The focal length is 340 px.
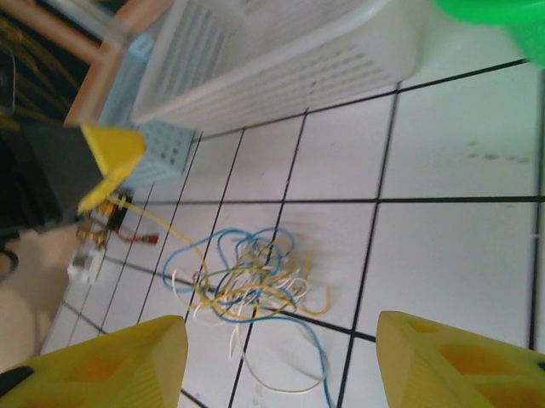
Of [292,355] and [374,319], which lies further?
[292,355]

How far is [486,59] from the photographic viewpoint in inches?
9.48

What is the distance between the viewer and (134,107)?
40.9cm

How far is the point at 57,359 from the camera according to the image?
6.7 cm

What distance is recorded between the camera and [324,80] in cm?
27.9

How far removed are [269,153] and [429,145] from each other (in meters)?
0.17

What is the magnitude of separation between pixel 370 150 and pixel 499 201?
107 millimetres

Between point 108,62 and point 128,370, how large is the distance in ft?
2.83

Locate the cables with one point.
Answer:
(248, 277)

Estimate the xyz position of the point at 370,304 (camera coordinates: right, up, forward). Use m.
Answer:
(0.069, -0.068, 0.235)

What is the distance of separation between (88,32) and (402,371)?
2.935 feet

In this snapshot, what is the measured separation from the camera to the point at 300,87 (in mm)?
295

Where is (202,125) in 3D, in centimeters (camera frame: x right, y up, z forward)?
(-8.6, 10.2, 41.5)

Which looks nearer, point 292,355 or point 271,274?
point 292,355

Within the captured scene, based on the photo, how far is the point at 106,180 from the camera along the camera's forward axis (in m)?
0.21

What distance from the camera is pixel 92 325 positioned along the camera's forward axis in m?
0.52

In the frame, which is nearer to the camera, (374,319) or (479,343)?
(479,343)

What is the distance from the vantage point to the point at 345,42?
0.22 meters

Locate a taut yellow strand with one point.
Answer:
(160, 219)
